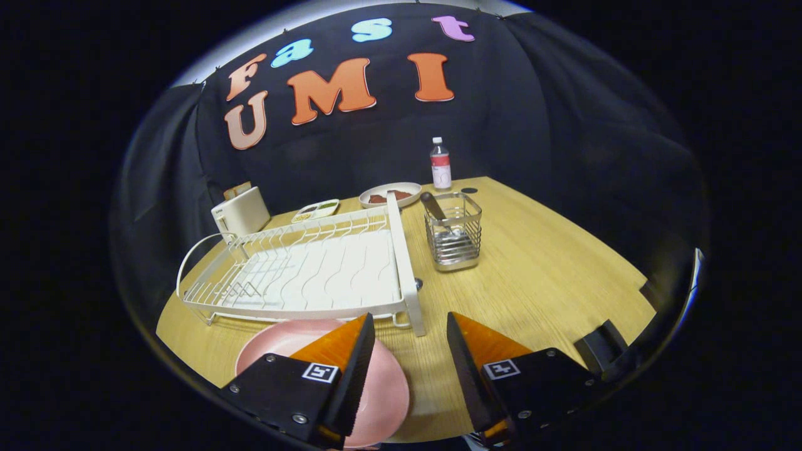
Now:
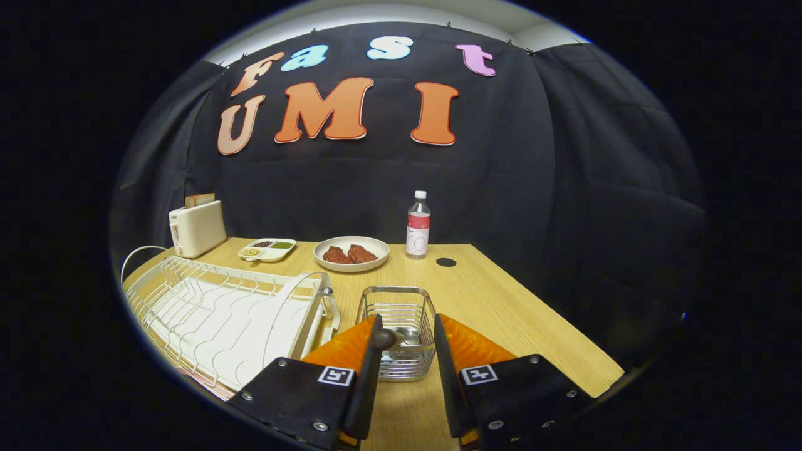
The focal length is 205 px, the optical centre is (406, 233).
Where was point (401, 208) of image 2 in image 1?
[422, 155]
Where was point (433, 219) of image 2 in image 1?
[451, 158]
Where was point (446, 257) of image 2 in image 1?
[468, 187]
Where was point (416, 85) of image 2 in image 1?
[408, 57]
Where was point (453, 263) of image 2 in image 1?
[476, 190]
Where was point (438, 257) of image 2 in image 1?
[462, 188]
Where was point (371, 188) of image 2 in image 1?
[392, 144]
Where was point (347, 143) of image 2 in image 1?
[361, 112]
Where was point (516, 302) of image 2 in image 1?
[529, 211]
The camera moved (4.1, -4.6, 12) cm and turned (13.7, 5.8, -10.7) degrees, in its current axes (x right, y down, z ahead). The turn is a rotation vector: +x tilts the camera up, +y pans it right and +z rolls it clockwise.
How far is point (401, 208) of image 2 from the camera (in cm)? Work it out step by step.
In image 1: (422, 155)
Lens distortion: too large to triangulate
Estimated depth ~ 65.2 cm
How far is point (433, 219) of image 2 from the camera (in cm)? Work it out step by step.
In image 1: (451, 158)
Lens distortion: too large to triangulate
Estimated depth ~ 67.2 cm
